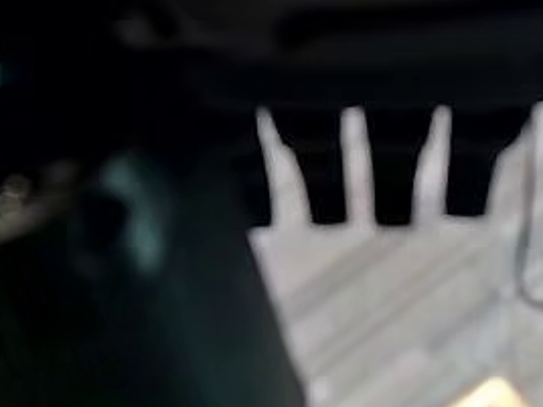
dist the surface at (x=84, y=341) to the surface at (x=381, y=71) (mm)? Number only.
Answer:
41
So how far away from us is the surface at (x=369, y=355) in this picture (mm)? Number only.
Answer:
655
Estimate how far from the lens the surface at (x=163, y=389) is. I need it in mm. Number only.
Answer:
71
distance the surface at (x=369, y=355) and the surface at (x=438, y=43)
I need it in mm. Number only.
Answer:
629
